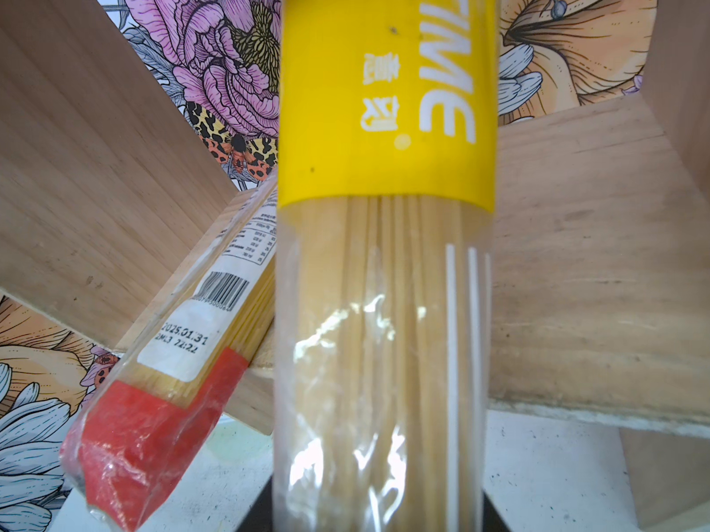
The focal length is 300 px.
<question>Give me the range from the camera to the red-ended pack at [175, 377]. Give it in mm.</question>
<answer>147 mm.</answer>
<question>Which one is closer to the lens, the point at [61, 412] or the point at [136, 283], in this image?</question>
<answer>The point at [136, 283].</answer>
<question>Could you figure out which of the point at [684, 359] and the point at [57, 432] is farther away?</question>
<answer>The point at [57, 432].</answer>
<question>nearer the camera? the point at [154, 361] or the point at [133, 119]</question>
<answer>The point at [154, 361].</answer>
